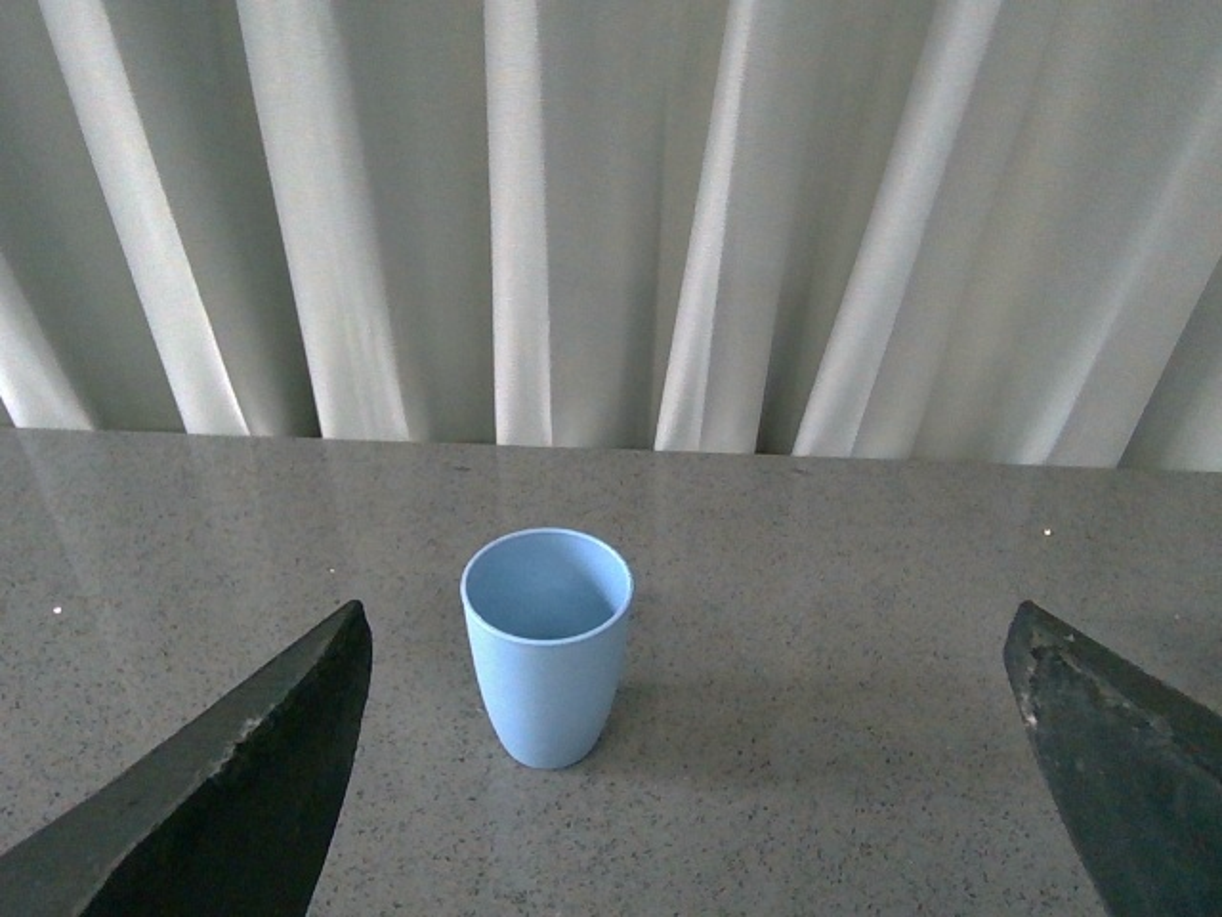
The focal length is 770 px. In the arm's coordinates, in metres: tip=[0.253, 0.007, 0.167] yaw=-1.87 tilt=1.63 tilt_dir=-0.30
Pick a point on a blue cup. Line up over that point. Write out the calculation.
Blue cup: at (545, 591)
Going straight down, the gripper lands: below the picture
Error right in the picture ≈ -0.038 m
Error up in the picture ≈ 0.243 m
Picture right, in the arm's axes = (cos(yaw), sin(yaw)) = (cos(-1.87), sin(-1.87)) = (-0.295, -0.956)
Picture up, in the arm's axes = (-sin(yaw), cos(yaw)) = (0.956, -0.295)
Move = error right × picture right + error up × picture up = -0.038 × (-0.295, -0.956) + 0.243 × (0.956, -0.295) = (0.244, -0.035) m
New position = tip + move = (0.253, 0.007) + (0.244, -0.035) = (0.497, -0.028) m
Distance to move = √(0.244² + (-0.035)²) = 0.246 m
Lined up before the move (within 0.02 m)? 0.246 ≥ 0.02, so no
